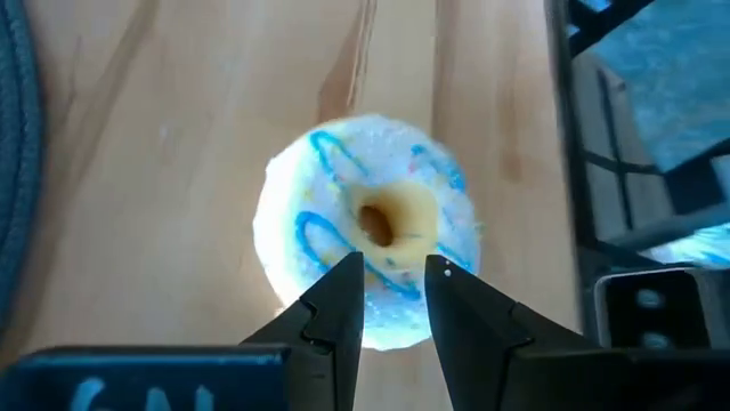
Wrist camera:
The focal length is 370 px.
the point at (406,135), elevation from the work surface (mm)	28
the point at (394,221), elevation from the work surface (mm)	17
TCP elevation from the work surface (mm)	36
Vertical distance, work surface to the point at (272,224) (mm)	23
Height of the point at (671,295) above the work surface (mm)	38
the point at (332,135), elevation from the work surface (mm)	28
